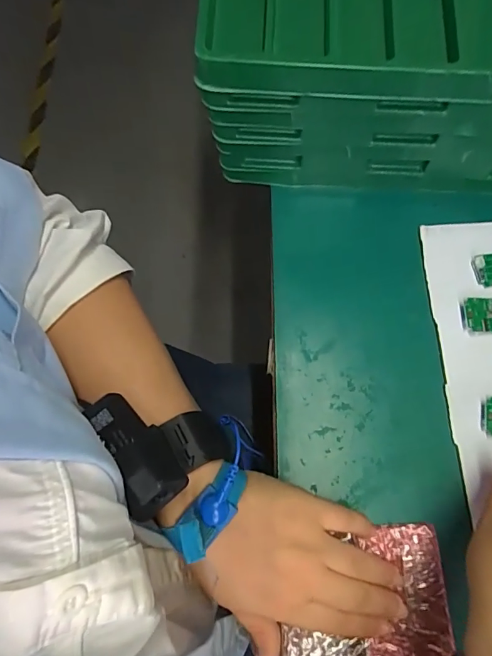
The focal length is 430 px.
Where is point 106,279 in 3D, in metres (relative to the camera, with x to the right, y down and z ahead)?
(-0.092, -0.031, 0.298)

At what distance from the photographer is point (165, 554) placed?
0.860 ft

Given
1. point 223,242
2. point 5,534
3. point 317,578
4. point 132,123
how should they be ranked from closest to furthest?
point 5,534 → point 317,578 → point 223,242 → point 132,123

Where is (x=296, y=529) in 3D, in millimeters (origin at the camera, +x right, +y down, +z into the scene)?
(31, 123, 249)

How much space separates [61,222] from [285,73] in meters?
0.17

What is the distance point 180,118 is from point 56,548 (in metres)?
1.79

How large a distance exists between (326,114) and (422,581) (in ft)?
1.08

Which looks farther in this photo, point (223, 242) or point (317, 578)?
point (223, 242)

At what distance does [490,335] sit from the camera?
0.32 meters

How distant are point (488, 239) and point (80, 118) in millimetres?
1805

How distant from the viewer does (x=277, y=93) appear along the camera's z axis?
0.30m

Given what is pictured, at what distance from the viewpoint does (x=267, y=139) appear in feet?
1.12

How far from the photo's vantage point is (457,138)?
1.044 ft

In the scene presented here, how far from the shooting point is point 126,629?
163 millimetres

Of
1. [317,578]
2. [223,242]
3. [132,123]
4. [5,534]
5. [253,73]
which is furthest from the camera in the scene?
[132,123]

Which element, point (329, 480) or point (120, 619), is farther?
point (329, 480)

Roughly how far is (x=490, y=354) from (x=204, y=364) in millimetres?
327

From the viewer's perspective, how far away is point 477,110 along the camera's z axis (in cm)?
29.4

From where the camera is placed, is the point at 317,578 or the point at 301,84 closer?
the point at 317,578

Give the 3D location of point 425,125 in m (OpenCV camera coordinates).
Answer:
(0.132, -0.145, 0.312)

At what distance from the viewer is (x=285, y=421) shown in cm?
31.5

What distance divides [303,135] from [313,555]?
29.4 cm

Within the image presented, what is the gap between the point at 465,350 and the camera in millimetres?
319
